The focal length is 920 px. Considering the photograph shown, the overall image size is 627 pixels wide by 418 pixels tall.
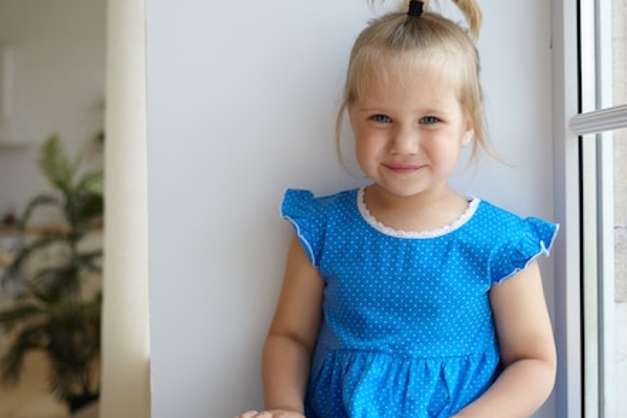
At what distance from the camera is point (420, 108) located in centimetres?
123

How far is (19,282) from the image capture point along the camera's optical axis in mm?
8351

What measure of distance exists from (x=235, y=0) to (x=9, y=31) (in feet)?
25.9

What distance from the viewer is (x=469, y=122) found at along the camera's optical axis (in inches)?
50.8

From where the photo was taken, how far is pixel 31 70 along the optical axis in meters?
8.73

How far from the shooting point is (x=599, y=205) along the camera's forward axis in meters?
1.34

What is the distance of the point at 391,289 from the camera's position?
1281 millimetres

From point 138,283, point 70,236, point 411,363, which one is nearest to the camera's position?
point 411,363

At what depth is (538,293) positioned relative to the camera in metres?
1.30

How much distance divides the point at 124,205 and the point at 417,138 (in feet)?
4.47

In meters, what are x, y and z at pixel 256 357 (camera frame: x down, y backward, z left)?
(0.23, -1.44, 0.09)

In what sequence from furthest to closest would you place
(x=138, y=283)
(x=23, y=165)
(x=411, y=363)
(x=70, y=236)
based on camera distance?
(x=23, y=165) → (x=70, y=236) → (x=138, y=283) → (x=411, y=363)

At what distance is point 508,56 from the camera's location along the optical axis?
143cm

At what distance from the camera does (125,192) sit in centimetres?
243

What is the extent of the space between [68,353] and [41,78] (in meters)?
4.92

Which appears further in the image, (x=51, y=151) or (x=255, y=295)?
(x=51, y=151)

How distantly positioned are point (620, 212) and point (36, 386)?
16.7 ft

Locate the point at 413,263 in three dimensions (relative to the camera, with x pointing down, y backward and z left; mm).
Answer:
(76, -1283, -138)

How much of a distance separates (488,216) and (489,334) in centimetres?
17

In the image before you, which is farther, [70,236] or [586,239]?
[70,236]

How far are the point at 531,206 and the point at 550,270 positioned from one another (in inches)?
4.0

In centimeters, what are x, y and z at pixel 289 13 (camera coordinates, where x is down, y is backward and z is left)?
(-30, -142, 4)

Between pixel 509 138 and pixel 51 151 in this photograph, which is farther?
pixel 51 151
